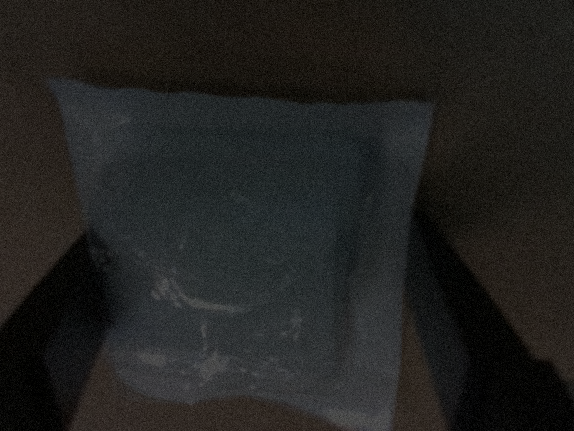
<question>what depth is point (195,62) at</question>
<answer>Around 4.4 in.</answer>
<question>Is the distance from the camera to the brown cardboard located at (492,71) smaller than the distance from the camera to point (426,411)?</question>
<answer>Yes.</answer>
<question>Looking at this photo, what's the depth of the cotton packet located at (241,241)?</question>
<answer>Around 3.8 in.</answer>
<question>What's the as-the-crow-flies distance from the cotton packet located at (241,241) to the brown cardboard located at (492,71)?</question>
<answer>Around 2.2 in.</answer>
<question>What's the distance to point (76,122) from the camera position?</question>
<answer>Around 4.7 in.</answer>
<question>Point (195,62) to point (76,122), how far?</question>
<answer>Around 1.2 in.</answer>
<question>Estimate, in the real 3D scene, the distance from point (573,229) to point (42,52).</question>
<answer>Around 4.6 in.</answer>
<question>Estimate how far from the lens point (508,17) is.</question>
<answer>Around 3.9 in.</answer>
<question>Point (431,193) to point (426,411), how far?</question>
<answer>Around 2.6 in.</answer>
